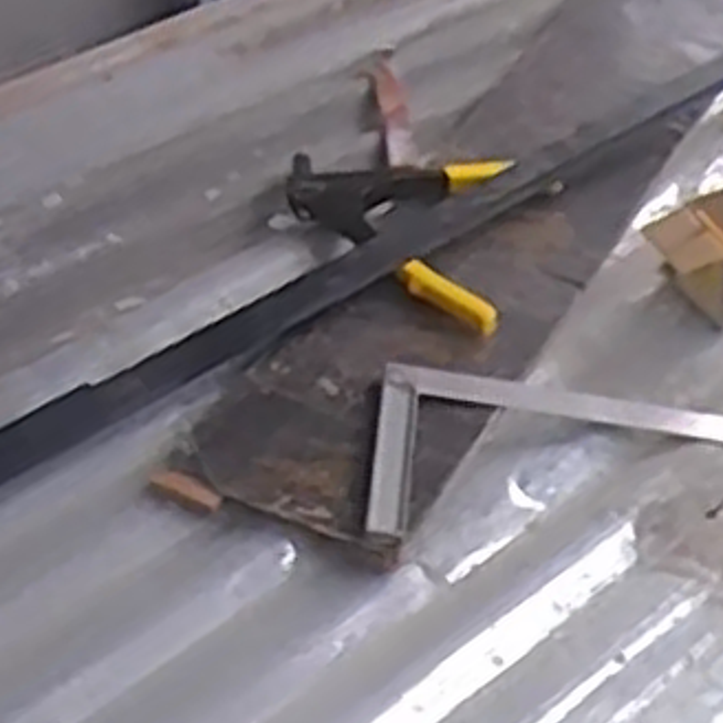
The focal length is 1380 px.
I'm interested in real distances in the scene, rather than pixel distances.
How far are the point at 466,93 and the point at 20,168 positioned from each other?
46.9cm

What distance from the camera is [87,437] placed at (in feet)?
3.630

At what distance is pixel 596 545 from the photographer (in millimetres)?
1050

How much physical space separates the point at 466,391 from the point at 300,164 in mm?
351

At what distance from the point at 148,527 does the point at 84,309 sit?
0.284m

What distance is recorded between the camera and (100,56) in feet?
5.119

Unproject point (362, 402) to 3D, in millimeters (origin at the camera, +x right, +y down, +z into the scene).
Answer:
(1, 34, 1137)

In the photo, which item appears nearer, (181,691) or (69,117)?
(181,691)

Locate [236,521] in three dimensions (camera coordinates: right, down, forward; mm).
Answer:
(-95, 123, 1061)

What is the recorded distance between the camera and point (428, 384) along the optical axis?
1.145 m

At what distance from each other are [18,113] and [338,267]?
0.438 m

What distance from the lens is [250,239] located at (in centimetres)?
133.9

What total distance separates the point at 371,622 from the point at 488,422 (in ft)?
0.699

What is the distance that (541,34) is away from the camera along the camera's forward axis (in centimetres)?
158.6

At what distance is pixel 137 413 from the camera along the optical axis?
3.687 feet

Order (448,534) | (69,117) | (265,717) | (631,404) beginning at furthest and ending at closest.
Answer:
1. (69,117)
2. (631,404)
3. (448,534)
4. (265,717)

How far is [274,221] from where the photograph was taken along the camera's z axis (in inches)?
53.54

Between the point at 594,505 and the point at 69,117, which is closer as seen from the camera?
the point at 594,505

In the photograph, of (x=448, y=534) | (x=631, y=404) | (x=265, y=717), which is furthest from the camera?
(x=631, y=404)

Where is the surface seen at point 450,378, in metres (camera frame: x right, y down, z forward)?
(0.075, 0.014, 1.156)

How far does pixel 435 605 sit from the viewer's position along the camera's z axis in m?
1.018

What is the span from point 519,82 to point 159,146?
39.0cm

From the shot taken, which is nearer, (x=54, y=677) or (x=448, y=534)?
(x=54, y=677)
